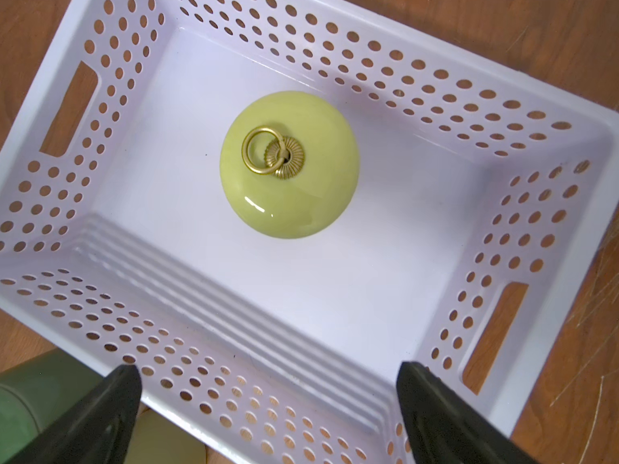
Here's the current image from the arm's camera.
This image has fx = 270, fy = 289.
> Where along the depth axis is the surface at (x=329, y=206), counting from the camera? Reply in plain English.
The surface at (x=329, y=206) appears at a camera distance of 15.1 cm.
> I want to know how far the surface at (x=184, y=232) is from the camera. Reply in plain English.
The depth of the surface at (x=184, y=232) is 22.9 cm.
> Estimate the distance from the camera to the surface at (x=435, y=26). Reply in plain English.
In this image, the depth of the surface at (x=435, y=26) is roughly 24.6 cm.
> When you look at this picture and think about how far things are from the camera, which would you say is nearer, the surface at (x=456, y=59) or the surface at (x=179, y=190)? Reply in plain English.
Looking at the surface at (x=456, y=59) and the surface at (x=179, y=190), the camera sits closer to the surface at (x=456, y=59).
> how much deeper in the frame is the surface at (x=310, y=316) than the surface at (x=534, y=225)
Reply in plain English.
From the viewpoint, the surface at (x=310, y=316) is farther than the surface at (x=534, y=225) by approximately 4.3 cm.
